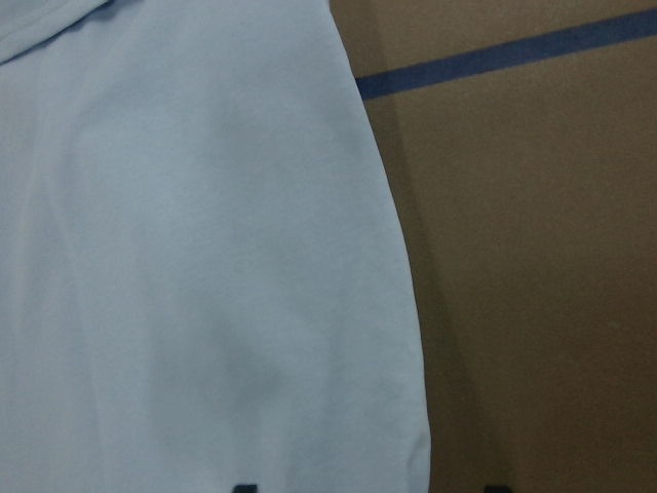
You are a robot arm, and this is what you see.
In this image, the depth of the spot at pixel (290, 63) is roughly 19 centimeters.
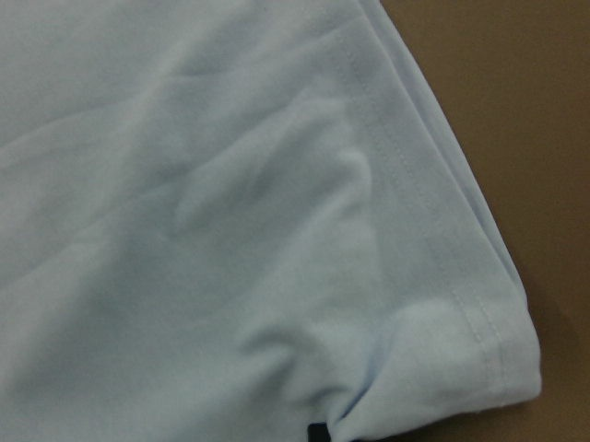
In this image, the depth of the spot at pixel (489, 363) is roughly 15 centimeters.
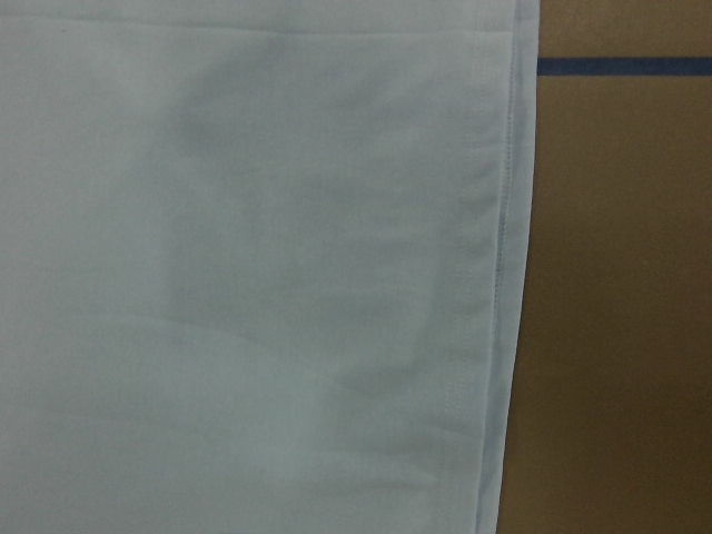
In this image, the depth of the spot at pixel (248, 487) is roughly 27 centimeters.
